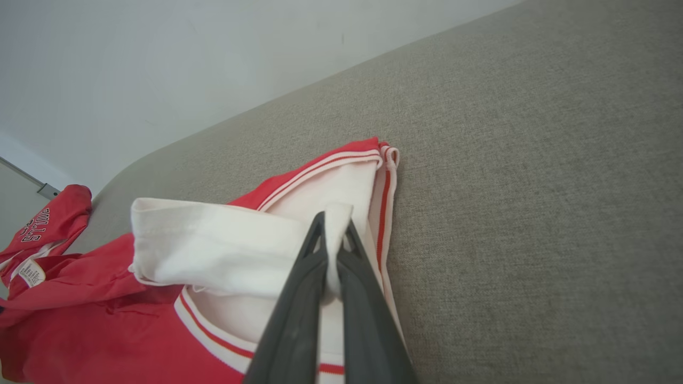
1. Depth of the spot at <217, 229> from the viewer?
It's about 131 mm away.
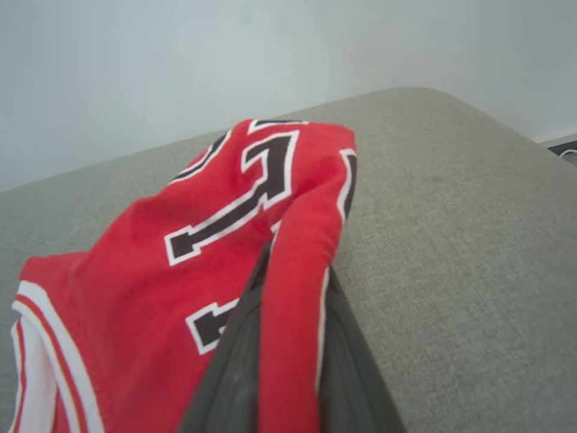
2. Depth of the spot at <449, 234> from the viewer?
It's about 175 mm away.
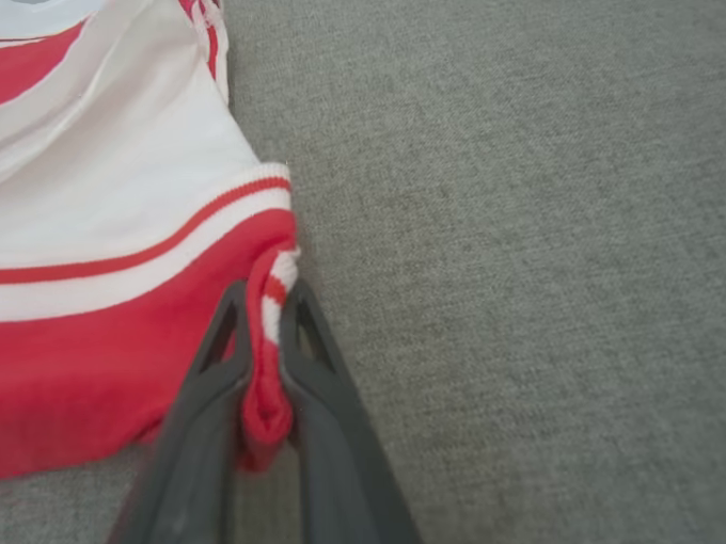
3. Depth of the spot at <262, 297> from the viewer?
It's about 91 mm away.
